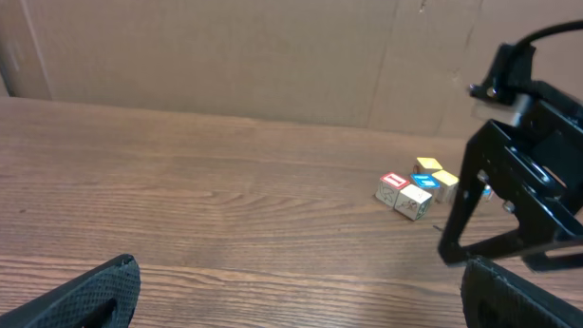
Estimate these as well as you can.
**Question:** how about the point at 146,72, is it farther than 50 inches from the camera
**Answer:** no

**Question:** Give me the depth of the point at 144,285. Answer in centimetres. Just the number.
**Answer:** 27.5

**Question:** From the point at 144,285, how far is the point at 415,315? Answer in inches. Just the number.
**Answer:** 9.6

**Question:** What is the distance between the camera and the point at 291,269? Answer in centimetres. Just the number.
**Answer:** 30.4

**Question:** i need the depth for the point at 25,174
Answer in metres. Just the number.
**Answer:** 0.399

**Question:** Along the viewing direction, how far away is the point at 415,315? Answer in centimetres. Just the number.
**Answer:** 27.1

